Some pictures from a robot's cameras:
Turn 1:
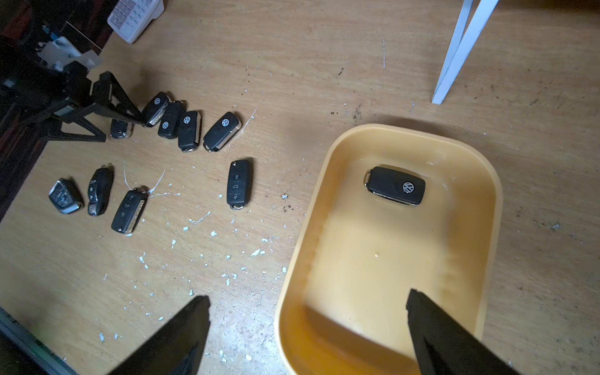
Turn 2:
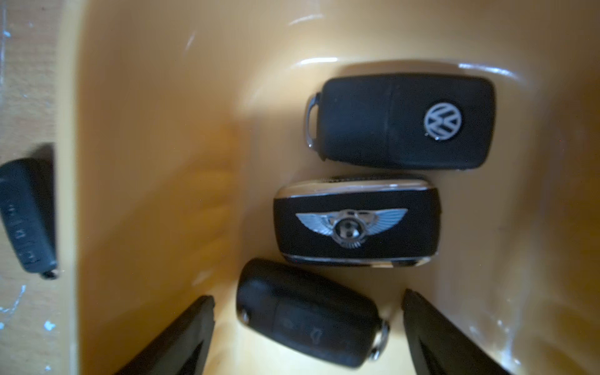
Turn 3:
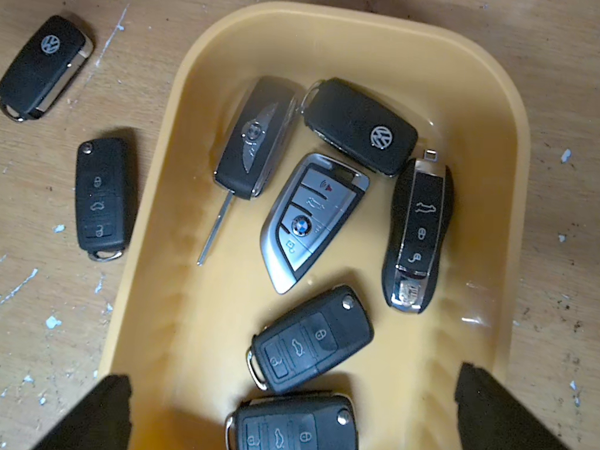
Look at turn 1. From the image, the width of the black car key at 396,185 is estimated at 3.6 cm.
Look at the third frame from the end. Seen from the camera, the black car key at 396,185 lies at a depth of 25.3 cm.
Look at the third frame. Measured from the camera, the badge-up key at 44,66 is 25.4 cm away.
